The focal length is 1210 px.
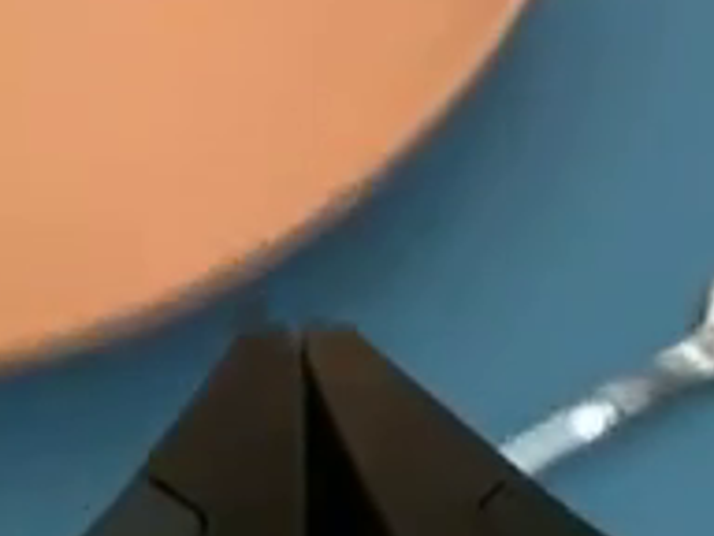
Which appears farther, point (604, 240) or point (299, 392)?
point (604, 240)

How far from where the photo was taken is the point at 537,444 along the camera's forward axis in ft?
0.626

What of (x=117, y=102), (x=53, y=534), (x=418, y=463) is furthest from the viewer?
(x=117, y=102)

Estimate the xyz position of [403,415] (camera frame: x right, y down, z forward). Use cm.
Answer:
(0.3, 1.0, 8.9)

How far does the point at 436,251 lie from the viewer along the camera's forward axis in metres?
0.210

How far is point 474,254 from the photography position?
0.209 meters

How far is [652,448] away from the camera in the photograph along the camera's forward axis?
0.630ft

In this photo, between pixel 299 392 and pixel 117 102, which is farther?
pixel 117 102

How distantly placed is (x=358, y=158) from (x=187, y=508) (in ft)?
0.446

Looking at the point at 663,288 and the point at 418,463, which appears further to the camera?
the point at 663,288

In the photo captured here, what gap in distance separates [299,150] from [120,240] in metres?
0.035

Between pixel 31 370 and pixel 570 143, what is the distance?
3.96 inches

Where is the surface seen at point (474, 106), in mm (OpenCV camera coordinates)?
(20, -29, 225)

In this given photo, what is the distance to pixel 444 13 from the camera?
219 mm

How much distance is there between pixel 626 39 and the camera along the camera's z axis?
9.10 inches

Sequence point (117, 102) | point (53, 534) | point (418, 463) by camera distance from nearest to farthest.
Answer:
point (418, 463), point (53, 534), point (117, 102)

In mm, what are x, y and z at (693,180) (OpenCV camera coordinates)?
(55, -15, 215)

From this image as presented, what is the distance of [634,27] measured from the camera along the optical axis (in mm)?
232

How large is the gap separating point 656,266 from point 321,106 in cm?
6.2

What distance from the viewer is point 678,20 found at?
0.764ft

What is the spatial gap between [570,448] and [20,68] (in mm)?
124

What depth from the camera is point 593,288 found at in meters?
0.206

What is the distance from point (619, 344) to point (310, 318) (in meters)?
0.048
